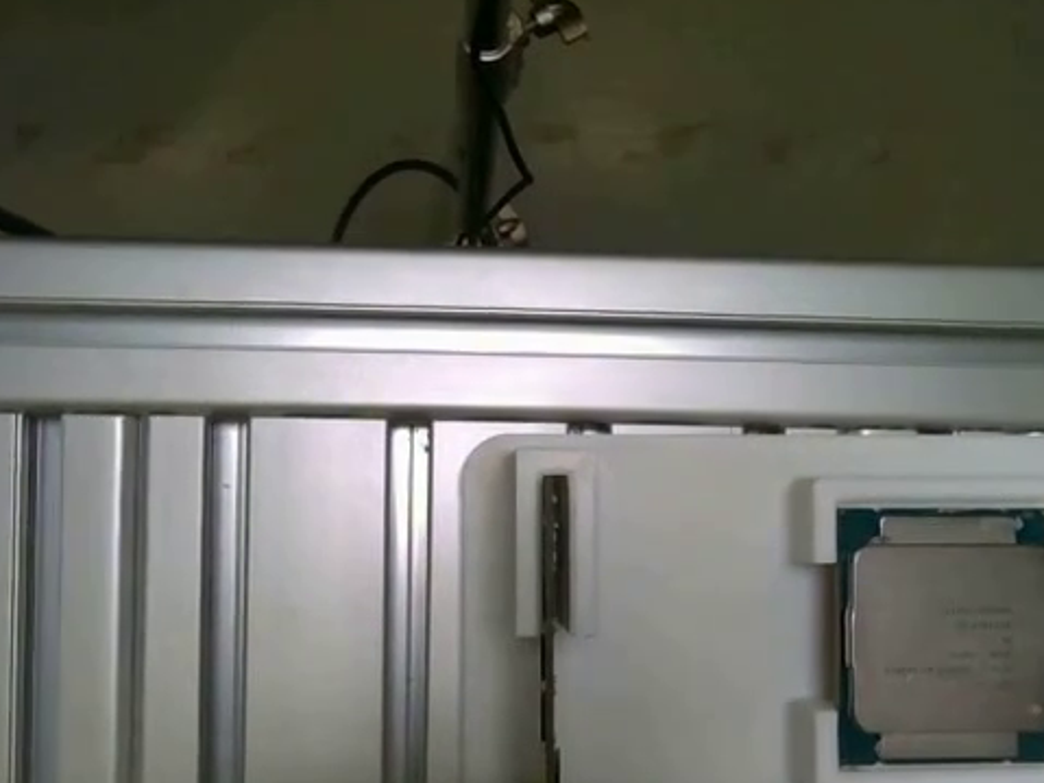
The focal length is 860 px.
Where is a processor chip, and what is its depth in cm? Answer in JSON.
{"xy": [947, 592], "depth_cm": 17.2}
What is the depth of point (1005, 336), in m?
0.198
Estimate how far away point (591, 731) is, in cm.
18.2
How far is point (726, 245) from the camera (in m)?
1.075
